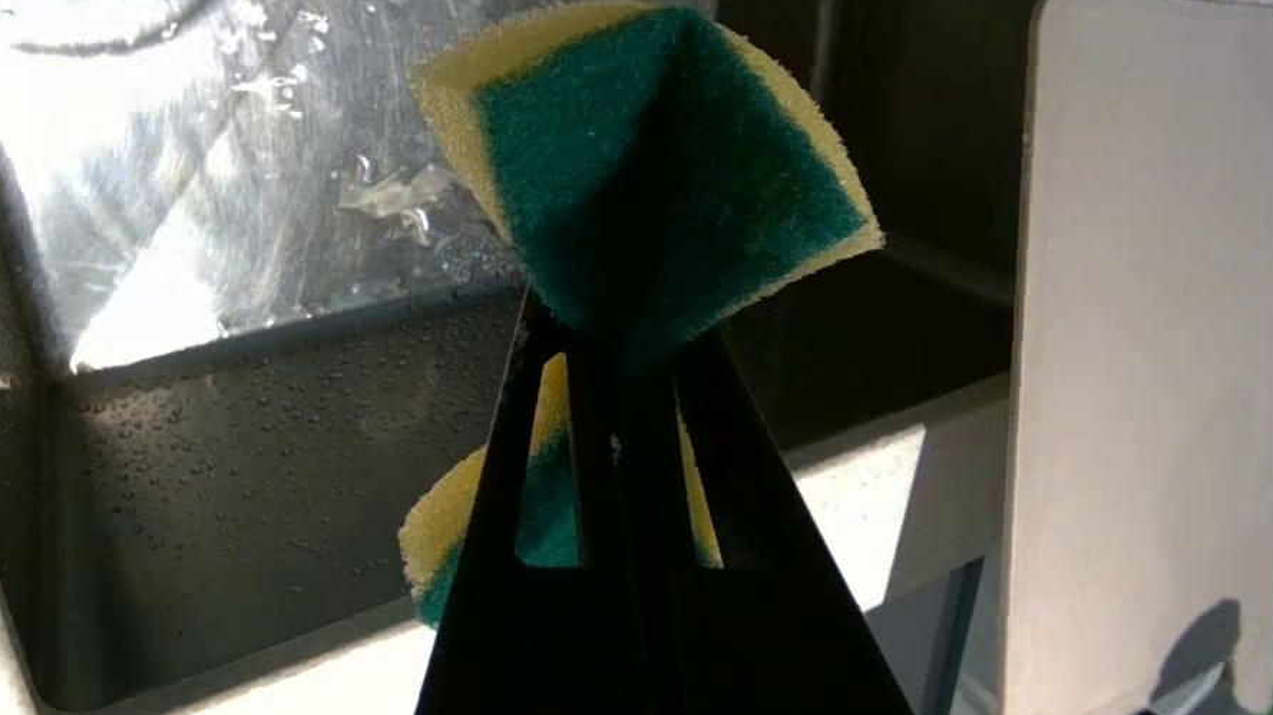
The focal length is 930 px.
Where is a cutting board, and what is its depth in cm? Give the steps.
Location: (1186, 89)
Endpoints: (1142, 706), (1193, 0)
Size in the image = √((1193 − 1142)² + (706 − 0)²) = 708 px
Real size ≈ 32.8 cm
Distance = focal length × real size ÷ size in the image = 930 × 32.8 ÷ 708 = 43.1 cm
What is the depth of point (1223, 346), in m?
0.44
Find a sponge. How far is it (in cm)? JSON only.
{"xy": [644, 151], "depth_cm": 9.7}
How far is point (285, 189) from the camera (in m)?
0.47
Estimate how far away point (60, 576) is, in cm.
32.5
